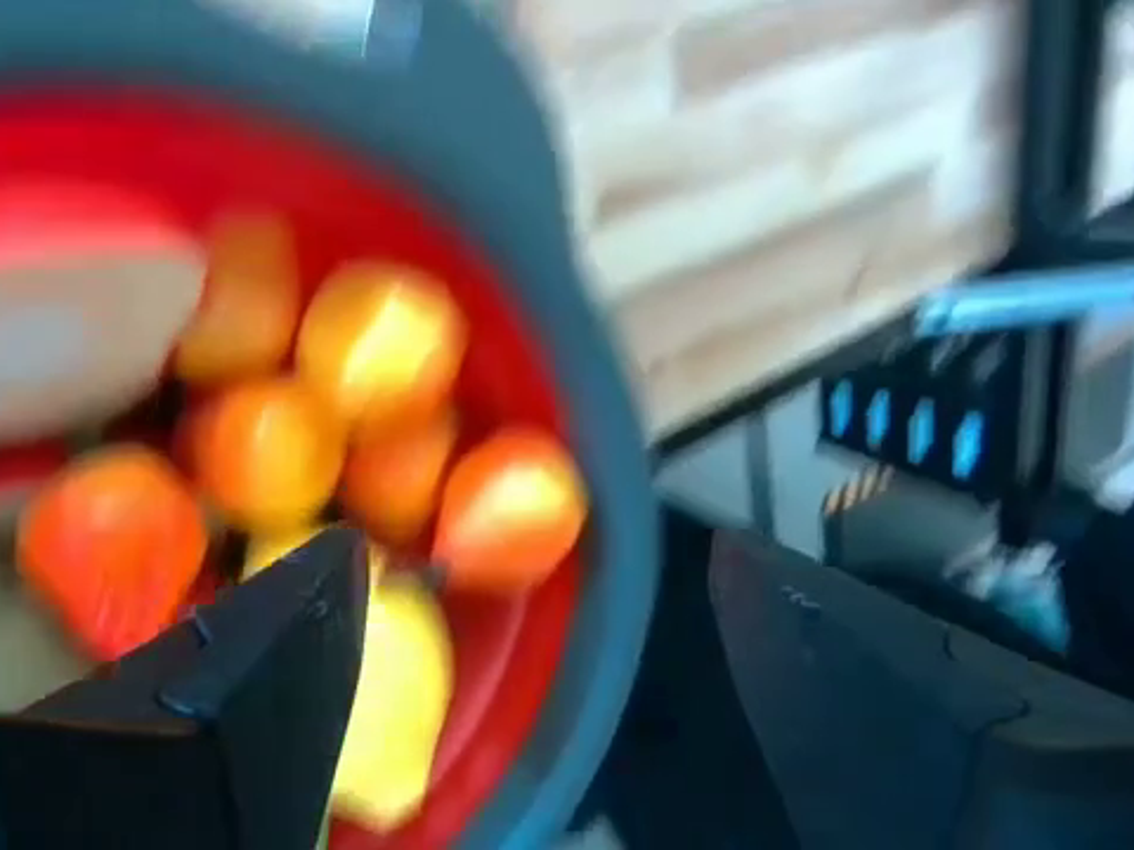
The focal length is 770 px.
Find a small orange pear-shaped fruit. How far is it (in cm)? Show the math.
Position in the image: (383, 322)
Edge pixels: (353, 428), (407, 267)
Size in the image = √((407 − 353)² + (428 − 267)²) = 170 px
Real size ≈ 3.2 cm
Depth = focal length × real size ÷ size in the image = 770 × 3.2 ÷ 170 = 14.5 cm
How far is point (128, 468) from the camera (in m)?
0.14
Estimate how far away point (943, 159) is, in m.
0.52
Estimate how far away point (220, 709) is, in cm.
5.9
